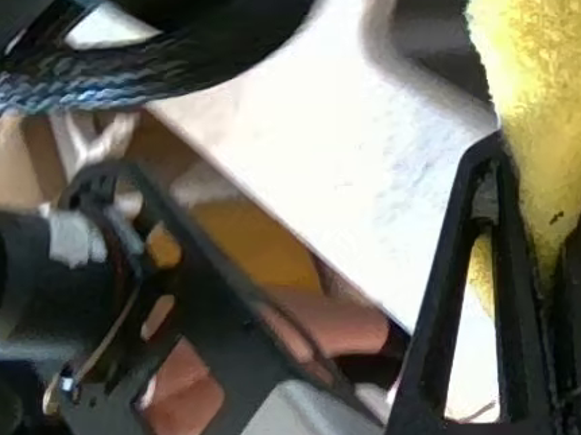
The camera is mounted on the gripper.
- distance from camera to the surface at 365,198: 381 millimetres
- distance from camera to the surface at 162,271: 540 millimetres
- distance from camera to the surface at 26,261: 498 millimetres
- distance from camera to the surface at 325,108: 393 millimetres
